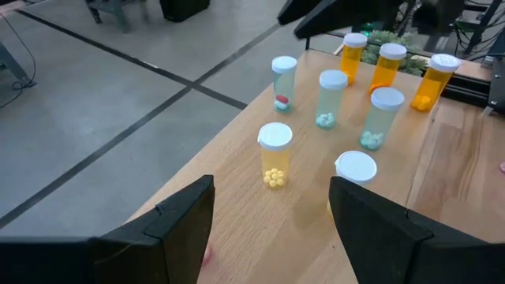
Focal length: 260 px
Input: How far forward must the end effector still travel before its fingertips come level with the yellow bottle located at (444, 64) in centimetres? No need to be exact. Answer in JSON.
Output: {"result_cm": 17}
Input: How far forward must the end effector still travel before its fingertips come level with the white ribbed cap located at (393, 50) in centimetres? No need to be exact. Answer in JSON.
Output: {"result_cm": 20}
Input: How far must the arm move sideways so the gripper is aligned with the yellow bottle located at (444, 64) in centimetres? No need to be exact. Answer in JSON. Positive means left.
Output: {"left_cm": -18}
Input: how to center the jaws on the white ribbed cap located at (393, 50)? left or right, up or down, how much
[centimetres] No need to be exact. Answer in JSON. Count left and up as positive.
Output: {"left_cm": -14, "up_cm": 6}
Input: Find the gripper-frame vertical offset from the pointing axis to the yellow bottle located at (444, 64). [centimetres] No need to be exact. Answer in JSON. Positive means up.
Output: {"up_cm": 4}
